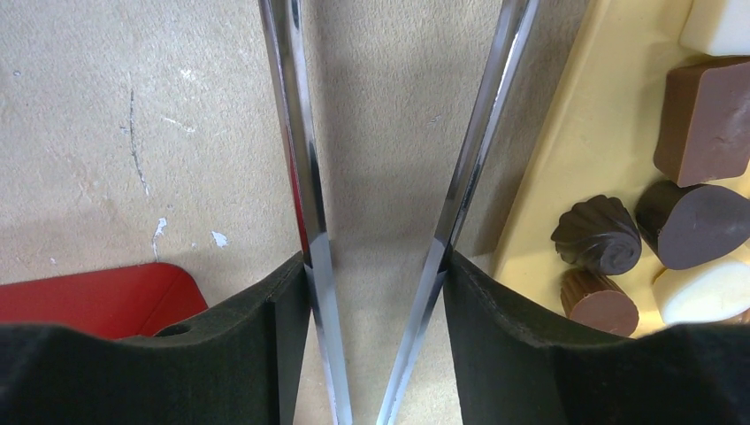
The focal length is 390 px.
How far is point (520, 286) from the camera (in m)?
0.158
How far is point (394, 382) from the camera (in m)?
0.178
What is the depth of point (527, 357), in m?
0.062
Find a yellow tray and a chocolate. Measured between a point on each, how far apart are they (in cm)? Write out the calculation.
Yellow tray: pixel (589, 161), depth ≈ 13.2 cm
Chocolate: pixel (594, 235), depth ≈ 13.2 cm
Difference in the image plane ≈ 2.5 cm
Depth difference = 13.2 − 13.2 = 0.0 cm
Total distance = √(difference in the image plane² + depth difference²) = √(2.5² + 0.0²) = 2.5 cm
